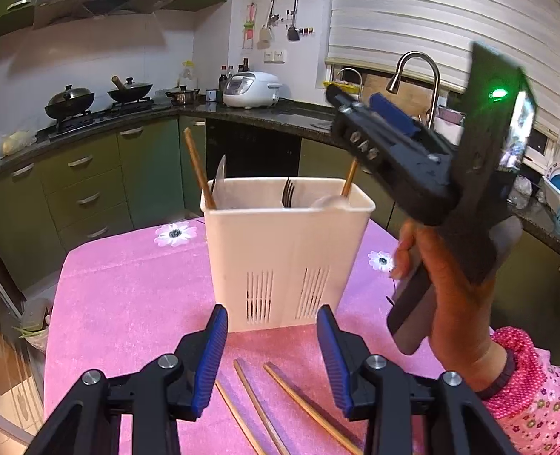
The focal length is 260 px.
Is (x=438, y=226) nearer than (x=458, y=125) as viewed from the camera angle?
Yes

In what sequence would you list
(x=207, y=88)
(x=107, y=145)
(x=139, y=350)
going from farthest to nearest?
(x=207, y=88), (x=107, y=145), (x=139, y=350)

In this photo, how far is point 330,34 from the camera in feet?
4.124

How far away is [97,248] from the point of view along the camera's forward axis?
37.0cm

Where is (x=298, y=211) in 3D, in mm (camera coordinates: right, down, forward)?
(14, -12, 195)

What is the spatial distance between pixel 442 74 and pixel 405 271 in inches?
54.34

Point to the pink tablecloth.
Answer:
(137,292)

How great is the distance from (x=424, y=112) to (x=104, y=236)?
1868 mm

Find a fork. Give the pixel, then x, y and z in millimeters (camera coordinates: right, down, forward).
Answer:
(288, 192), at (8, -32, 239)

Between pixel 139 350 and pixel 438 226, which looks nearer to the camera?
pixel 438 226

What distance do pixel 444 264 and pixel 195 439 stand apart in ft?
0.776

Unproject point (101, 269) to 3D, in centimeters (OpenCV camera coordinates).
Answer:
(-27.3, 5.9, 33.0)

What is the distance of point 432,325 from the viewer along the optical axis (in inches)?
6.11

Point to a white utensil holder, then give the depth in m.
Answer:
(287, 258), 0.222 m

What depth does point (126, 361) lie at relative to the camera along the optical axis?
0.714 feet

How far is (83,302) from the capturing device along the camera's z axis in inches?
10.68

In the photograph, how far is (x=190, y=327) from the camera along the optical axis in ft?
0.894

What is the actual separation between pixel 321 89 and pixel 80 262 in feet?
4.904

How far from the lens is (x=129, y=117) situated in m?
1.178

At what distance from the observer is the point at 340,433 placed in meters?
0.178
